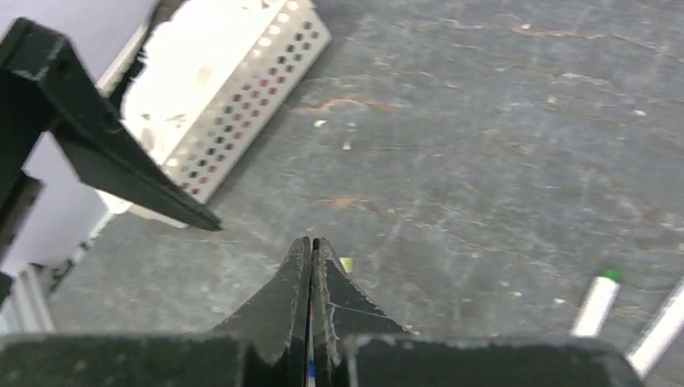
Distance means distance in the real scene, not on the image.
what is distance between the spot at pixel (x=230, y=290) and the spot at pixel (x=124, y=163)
0.28 m
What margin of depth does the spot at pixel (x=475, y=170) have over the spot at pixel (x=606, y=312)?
0.08 m
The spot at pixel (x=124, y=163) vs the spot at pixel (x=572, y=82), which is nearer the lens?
the spot at pixel (x=124, y=163)
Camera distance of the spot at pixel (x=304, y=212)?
0.45 m
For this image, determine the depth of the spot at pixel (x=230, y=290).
0.45 m
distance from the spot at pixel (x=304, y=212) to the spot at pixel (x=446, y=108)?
0.16 m
